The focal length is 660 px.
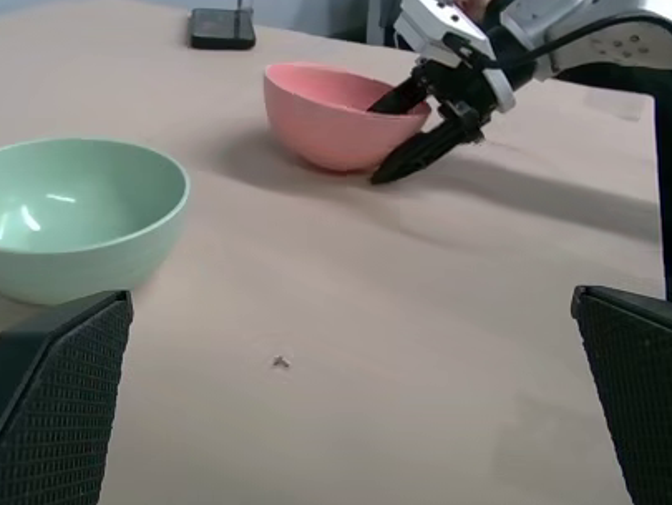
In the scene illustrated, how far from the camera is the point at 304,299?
349 millimetres

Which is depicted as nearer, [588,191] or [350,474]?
[350,474]

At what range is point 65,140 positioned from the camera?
372 mm

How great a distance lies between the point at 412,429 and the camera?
0.280 m

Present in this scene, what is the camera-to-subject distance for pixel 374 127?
449mm

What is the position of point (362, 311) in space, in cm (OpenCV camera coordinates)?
(1.4, 3.1, 34.6)

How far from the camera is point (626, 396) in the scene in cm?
9.1

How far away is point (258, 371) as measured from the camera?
0.984ft

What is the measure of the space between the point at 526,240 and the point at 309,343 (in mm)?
181

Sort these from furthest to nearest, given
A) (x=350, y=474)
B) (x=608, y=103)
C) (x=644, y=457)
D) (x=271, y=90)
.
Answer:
(x=608, y=103) → (x=271, y=90) → (x=350, y=474) → (x=644, y=457)

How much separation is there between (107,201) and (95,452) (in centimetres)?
32.7

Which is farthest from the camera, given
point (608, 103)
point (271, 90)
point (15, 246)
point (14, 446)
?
point (608, 103)

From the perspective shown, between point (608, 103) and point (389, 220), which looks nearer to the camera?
point (389, 220)

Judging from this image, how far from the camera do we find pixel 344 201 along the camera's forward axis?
449 millimetres

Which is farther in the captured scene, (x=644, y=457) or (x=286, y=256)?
(x=286, y=256)

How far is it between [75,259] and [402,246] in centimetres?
19.6

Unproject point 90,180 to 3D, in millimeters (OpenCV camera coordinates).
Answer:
(-149, -44, 390)

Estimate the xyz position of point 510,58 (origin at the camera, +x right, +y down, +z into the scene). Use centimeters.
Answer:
(11.7, -13.1, 44.8)

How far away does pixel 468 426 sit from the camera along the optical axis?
28.6 centimetres

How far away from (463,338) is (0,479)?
29.4 cm

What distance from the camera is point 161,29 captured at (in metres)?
0.807

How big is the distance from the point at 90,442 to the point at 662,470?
71 mm

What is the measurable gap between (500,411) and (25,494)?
0.850 feet
